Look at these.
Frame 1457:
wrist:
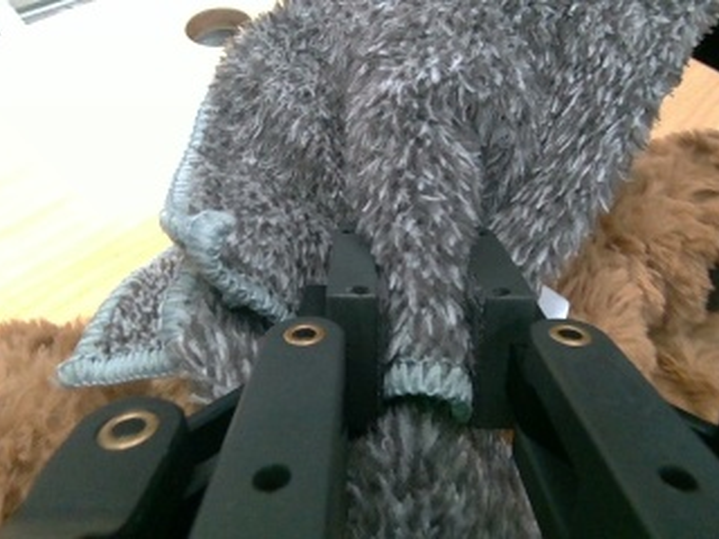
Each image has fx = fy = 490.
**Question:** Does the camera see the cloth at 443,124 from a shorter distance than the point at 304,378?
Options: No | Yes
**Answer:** No

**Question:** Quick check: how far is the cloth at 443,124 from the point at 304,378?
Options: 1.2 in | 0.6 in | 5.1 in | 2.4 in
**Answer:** 2.4 in

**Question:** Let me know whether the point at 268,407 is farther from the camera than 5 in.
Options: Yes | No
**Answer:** No

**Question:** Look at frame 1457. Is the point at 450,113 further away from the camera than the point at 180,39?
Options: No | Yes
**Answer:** No

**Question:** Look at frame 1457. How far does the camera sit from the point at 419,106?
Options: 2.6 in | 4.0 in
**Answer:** 4.0 in

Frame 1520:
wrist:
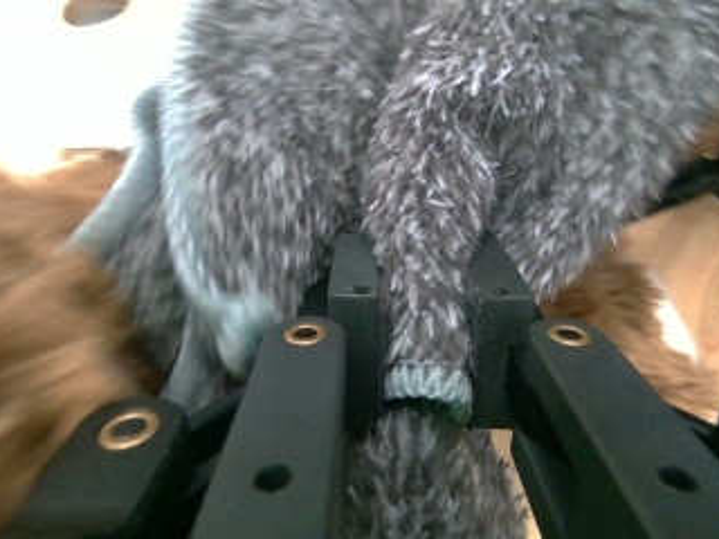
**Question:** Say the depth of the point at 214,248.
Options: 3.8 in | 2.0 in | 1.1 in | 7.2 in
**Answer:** 3.8 in

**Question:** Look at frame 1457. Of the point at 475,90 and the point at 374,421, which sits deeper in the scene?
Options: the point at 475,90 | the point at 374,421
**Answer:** the point at 475,90

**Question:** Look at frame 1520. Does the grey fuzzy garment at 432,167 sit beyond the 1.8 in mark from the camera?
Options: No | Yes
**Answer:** Yes

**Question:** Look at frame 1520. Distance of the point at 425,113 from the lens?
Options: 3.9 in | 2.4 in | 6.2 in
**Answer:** 3.9 in

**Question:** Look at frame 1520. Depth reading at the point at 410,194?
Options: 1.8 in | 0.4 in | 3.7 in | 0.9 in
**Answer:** 3.7 in

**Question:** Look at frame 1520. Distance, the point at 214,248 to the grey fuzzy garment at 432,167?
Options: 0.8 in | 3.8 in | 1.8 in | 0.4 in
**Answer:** 1.8 in

